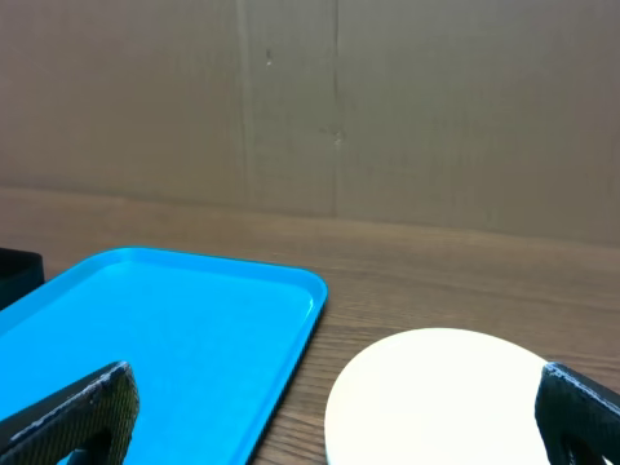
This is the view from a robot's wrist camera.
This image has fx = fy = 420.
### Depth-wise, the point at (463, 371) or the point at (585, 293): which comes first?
the point at (463, 371)

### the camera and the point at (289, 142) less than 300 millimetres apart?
no

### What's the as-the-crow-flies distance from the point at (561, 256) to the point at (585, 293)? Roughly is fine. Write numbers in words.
eighty-seven millimetres

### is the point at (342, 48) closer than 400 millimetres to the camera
no

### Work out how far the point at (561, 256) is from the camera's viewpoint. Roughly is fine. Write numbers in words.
five hundred fifteen millimetres

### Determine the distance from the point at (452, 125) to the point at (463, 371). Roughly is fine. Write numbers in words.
three hundred forty-four millimetres

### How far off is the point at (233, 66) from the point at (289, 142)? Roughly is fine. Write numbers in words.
one hundred thirty-five millimetres

